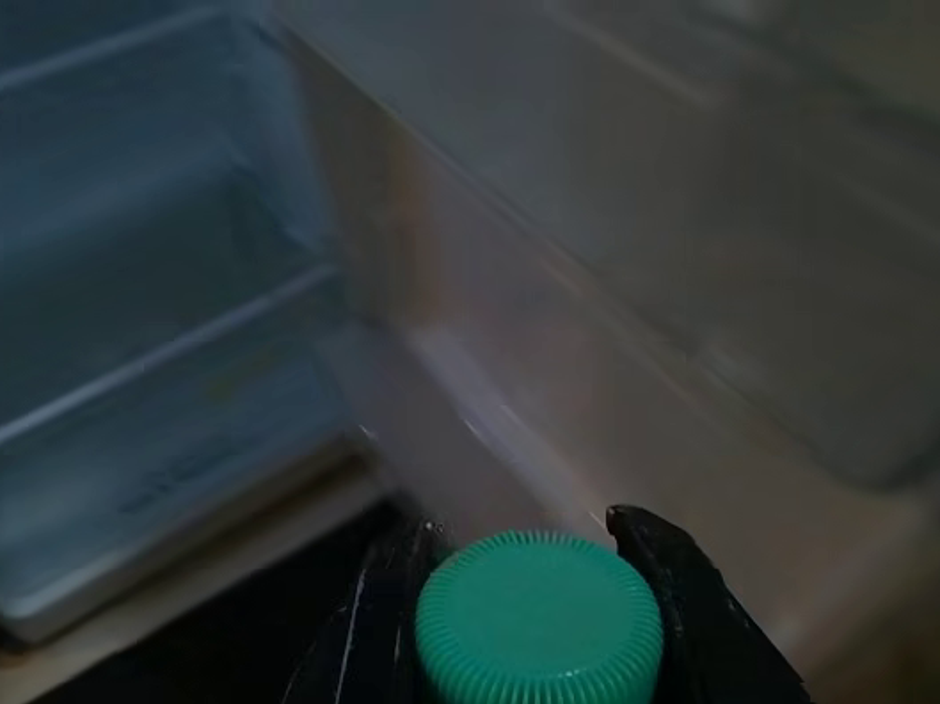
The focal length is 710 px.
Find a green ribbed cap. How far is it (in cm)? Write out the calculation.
Pixel: (539, 635)
Opposite edges: (422, 663), (658, 663)
Apparent size = 658 - 422 = 236 px
Actual size ≈ 2.4 cm
Depth = focal length × actual size / apparent size = 710 × 2.4 / 236 = 7.2 cm
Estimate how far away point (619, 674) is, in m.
0.069
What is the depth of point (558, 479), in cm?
41.0
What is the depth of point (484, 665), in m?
0.070
